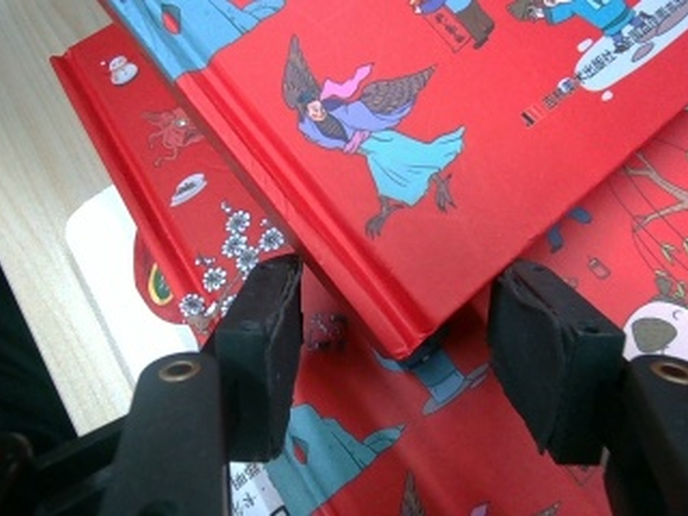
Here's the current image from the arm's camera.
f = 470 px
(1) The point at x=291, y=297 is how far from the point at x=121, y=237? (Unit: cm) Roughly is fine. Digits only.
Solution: 9
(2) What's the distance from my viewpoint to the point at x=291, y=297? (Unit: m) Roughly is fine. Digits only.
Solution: 0.08
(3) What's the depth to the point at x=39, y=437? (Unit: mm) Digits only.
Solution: 197
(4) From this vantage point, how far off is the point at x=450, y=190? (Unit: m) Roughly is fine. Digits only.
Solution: 0.09
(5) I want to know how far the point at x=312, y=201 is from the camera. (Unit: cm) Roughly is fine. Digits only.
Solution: 9
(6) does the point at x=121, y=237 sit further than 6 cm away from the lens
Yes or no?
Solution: yes
